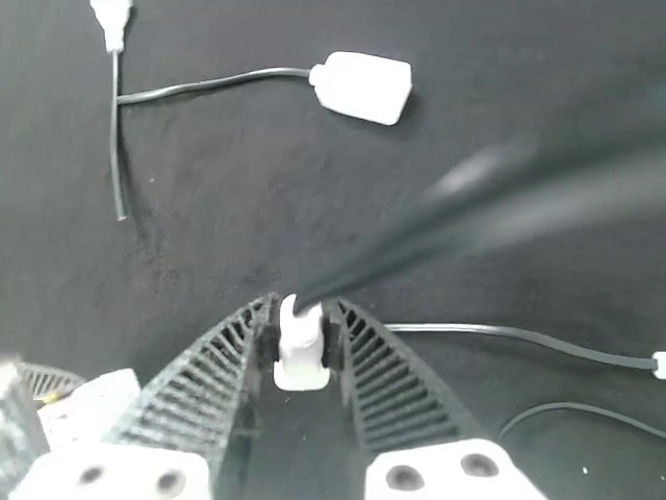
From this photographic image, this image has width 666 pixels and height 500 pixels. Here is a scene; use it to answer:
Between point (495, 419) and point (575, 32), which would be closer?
point (495, 419)

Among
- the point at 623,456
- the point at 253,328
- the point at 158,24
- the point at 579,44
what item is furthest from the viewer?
the point at 158,24

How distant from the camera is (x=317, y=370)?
0.131 meters

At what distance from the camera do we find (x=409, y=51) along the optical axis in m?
0.295

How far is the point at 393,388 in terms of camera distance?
95 mm

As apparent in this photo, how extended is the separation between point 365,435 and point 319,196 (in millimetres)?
207

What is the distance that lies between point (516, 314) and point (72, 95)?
32.1 cm

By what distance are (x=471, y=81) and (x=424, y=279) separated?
12.5 centimetres

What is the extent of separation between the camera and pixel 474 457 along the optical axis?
7.9 centimetres

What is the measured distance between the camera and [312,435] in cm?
24.7

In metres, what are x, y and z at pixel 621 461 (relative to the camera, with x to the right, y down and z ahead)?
(0.133, 0.101, 0.223)

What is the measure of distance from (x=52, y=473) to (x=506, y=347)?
21.7 centimetres

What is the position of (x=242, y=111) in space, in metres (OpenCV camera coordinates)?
(-0.063, -0.089, 0.302)

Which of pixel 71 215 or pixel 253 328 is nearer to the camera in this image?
pixel 253 328

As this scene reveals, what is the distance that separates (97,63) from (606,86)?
33.0cm

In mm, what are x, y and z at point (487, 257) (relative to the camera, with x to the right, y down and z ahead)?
(80, 4, 257)

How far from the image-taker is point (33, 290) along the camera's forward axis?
0.960 feet

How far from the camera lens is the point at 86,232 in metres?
0.297

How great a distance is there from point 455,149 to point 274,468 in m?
0.203

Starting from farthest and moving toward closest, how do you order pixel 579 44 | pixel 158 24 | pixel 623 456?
pixel 158 24 > pixel 579 44 > pixel 623 456

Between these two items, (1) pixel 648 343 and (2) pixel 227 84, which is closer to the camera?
(1) pixel 648 343

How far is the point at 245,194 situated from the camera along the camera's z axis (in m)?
0.288

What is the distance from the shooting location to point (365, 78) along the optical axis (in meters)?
0.267
